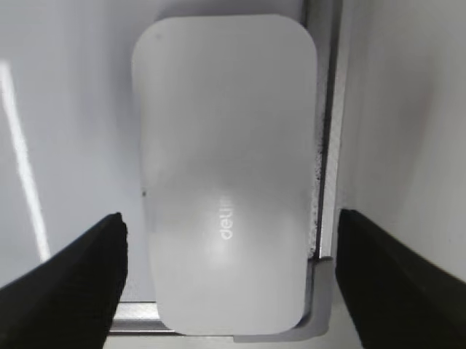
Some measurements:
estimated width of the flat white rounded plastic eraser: 6.4cm.
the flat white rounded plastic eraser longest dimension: 13.0cm.
